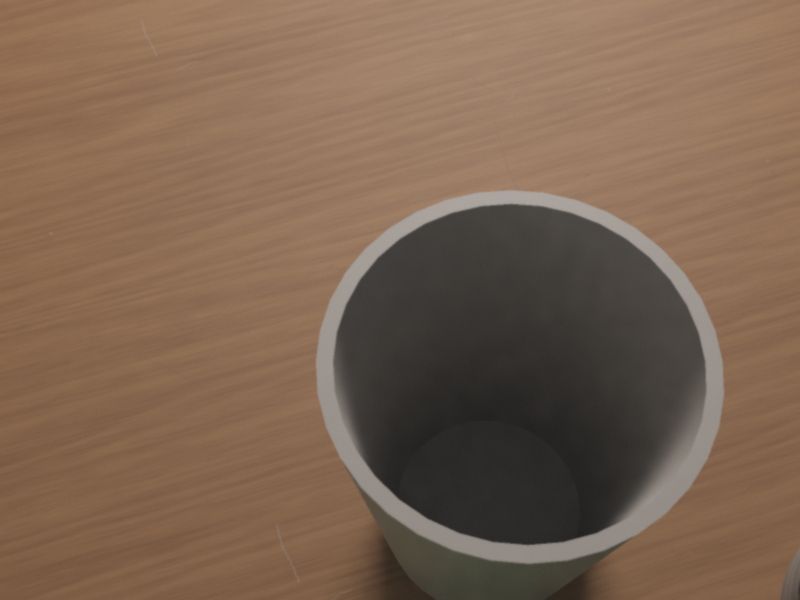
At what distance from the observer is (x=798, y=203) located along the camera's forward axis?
32.1cm

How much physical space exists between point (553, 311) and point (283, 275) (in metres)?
0.094

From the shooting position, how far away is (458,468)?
282 millimetres

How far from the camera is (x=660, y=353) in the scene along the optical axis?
221 millimetres

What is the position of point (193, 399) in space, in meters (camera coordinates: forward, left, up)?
(0.295, 0.053, -0.026)

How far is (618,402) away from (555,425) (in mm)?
33

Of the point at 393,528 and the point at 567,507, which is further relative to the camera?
the point at 567,507

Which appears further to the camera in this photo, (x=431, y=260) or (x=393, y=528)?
(x=431, y=260)

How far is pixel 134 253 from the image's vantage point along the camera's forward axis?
315mm

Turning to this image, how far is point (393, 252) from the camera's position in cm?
21.6

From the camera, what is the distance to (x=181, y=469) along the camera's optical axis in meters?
0.286

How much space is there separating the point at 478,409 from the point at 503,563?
0.096 metres

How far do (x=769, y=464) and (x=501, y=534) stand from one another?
7.1 cm

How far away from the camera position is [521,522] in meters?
0.275

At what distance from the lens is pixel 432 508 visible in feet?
0.909

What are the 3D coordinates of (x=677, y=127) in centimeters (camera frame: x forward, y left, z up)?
(33.4, -8.1, 5.0)

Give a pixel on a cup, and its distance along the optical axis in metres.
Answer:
(516, 390), 0.273 metres

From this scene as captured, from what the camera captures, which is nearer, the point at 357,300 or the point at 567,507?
the point at 357,300
